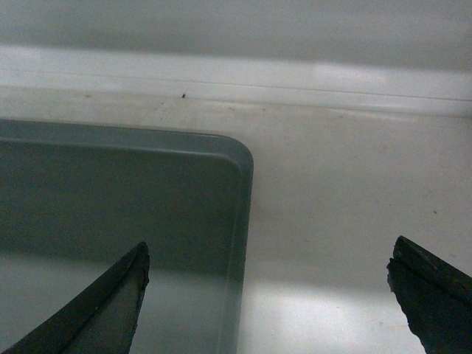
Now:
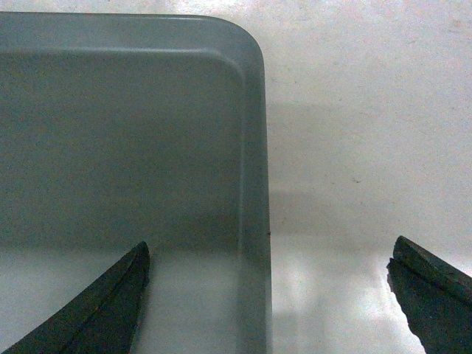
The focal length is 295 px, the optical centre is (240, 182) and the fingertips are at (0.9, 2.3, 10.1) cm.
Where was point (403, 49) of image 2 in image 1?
[348, 161]
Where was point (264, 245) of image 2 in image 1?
[240, 265]
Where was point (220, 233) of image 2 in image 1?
[213, 264]
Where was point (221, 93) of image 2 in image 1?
[226, 179]
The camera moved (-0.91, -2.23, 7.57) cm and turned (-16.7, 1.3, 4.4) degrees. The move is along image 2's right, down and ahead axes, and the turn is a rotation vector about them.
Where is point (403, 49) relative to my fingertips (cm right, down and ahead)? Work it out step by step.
In image 1: (348, 161)
Lens distortion: small
With the camera's turn undone = (348, 161) rotated by (16.7, -1.3, -4.4) degrees = (342, 62)
Parallax in x = 342 - 403 = -61 px
Pixels from centre = 342 - 240 = 102 px
Depth = (focal length * move right - pixels from centre * move ahead) / parallax = (295 * (-0.91) - 102 * 7.57) / (-61) = (-268.45 - 772.14) / (-61) = -1040.59 / (-61) = 17.1 cm
Right of the camera = (x - centre x) * depth / focal length = (403 - 240) * 17.1 / 295 = 9.4 cm
Down from the camera = (y - centre y) * depth / focal length = (49 - 182) * 17.1 / 295 = -7.7 cm
Offset = (right, down, depth) - fingertips = (9.4, -7.7, 17.1) - (0.9, 2.3, 10.1) = (8.5, -10.0, 7.0) cm
If I closed now, would that point be between the fingertips? no
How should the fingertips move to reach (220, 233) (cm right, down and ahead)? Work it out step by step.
In image 1: (213, 264)
Lens distortion: small
With the camera's turn undone = (213, 264) rotated by (16.7, -1.3, -4.4) degrees = (210, 178)
Parallax in y = 178 - 233 = -55 px
Pixels from centre = 178 - 182 = -4 px
Depth = (focal length * move down - pixels from centre * move ahead) / parallax = (295 * (-2.23) - (-4) * 7.57) / (-55) = (-657.85 - (-30.28)) / (-55) = -627.57 / (-55) = 11.4 cm
Right of the camera = (x - centre x) * depth / focal length = (220 - 240) * 11.4 / 295 = -0.8 cm
Down from the camera = (y - centre y) * depth / focal length = (233 - 182) * 11.4 / 295 = 2.0 cm
Offset = (right, down, depth) - fingertips = (-0.8, 2.0, 11.4) - (0.9, 2.3, 10.1) = (-1.7, -0.3, 1.3) cm
If I closed now, would that point be between the fingertips? maybe
